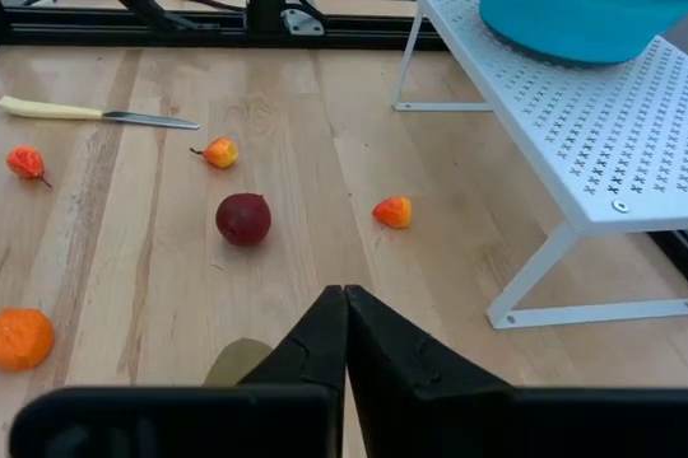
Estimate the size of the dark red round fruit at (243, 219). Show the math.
Actual size ≈ 4.6 cm
Opposite edges: (215, 219), (270, 219)
Size in pixels = 270 - 215 = 55 px
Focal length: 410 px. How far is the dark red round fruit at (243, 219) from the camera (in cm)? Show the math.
Distance = focal length * actual size / size in pixels = 410 * 4.6 / 55 = 34.3 cm
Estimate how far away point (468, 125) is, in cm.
51.8
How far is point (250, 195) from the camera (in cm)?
35.5
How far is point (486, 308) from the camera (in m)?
0.345
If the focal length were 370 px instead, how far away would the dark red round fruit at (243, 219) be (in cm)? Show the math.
Distance = focal length * actual size / size in pixels = 370 * 4.6 / 55 = 30.9 cm
